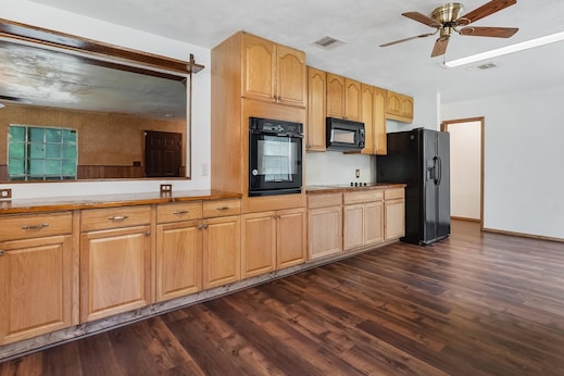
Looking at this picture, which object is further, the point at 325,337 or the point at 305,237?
the point at 305,237

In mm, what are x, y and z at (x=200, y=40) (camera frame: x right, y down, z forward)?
(-852, -1537, 2990)

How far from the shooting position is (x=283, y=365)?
1.90 m

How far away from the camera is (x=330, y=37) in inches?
117

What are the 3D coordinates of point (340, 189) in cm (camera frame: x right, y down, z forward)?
(74, 1, 385)

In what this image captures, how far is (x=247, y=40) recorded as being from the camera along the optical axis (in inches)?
111

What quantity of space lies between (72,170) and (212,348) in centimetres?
183

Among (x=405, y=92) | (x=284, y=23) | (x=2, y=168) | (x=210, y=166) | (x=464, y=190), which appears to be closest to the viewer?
(x=2, y=168)

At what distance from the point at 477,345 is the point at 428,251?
2.43 meters

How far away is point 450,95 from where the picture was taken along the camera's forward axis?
5.50 m

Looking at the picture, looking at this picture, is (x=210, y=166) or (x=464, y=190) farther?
(x=464, y=190)

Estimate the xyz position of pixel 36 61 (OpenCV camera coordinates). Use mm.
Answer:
(-1970, -1017, 2260)

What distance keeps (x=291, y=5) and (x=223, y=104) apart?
1.15 m

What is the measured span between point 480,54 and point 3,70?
15.5ft

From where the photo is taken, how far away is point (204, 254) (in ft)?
8.75

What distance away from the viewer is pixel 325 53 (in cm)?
338

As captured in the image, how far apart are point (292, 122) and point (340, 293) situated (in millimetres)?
1809

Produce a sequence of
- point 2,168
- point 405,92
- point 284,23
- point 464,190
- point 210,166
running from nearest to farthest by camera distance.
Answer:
point 2,168
point 284,23
point 210,166
point 405,92
point 464,190

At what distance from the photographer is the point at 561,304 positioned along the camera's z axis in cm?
279

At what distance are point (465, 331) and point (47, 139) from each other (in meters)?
3.57

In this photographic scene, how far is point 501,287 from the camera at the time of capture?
316 cm

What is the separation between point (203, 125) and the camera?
3202mm

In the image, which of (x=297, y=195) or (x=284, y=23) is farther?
(x=297, y=195)
